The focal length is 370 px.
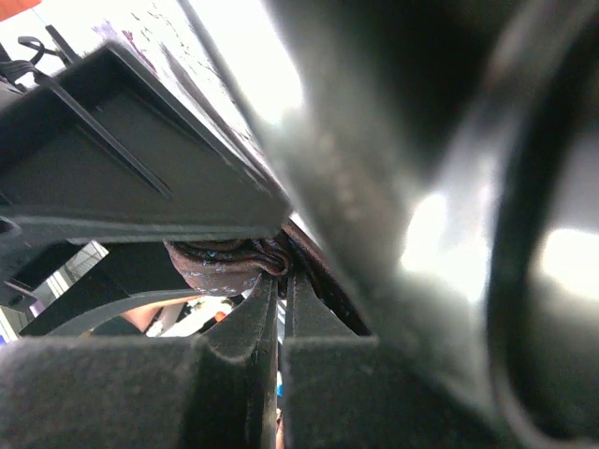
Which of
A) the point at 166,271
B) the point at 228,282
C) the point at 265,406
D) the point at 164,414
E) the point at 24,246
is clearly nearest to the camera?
the point at 164,414

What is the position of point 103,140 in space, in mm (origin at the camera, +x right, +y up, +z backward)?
(-61, 26, -112)

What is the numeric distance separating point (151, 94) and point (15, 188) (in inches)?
1.94

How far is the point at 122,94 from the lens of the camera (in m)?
0.124

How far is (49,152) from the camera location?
0.114 metres

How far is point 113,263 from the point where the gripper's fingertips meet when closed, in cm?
8.5

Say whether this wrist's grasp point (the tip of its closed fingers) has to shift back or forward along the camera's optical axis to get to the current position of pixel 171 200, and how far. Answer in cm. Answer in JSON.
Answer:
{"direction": "back", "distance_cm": 4.1}

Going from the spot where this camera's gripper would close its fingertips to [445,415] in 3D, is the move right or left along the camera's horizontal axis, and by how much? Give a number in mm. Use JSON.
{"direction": "right", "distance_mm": 18}

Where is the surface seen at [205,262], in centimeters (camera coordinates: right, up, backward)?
(-3.6, -1.3, -13.7)

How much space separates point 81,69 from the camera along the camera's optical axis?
0.370 ft

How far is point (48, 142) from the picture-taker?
115 mm

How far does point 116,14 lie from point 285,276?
12.6 centimetres

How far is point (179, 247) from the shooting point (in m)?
0.141

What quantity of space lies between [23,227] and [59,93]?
0.041 meters

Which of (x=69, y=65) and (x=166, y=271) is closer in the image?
(x=69, y=65)

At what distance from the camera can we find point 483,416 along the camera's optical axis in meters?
0.031

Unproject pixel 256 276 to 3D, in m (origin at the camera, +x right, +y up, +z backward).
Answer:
(-0.017, -0.019, -0.139)

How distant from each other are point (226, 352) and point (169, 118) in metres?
0.083

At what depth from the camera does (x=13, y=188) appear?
0.353ft

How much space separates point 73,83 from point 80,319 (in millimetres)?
104

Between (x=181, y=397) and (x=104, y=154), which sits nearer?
(x=181, y=397)

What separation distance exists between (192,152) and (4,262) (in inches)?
3.62

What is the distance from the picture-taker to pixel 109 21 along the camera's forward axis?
163mm

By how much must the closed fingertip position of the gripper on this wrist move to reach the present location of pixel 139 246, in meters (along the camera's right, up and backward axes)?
(-0.072, 0.010, -0.027)

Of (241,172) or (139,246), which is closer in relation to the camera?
(241,172)

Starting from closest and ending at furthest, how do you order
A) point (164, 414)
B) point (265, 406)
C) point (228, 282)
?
point (164, 414) < point (265, 406) < point (228, 282)

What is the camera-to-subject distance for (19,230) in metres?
0.101
